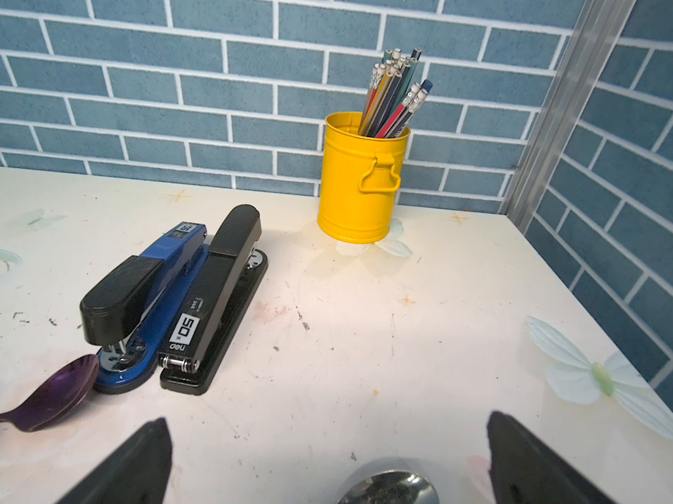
<question>Coming at the blue stapler from the side nearest the gripper: is that from the left or right in the image?</question>
<answer>right</answer>
<question>Which half of the frame is the worse place to drop a tool that must not touch the blue stapler, left or right?</question>
<answer>left</answer>
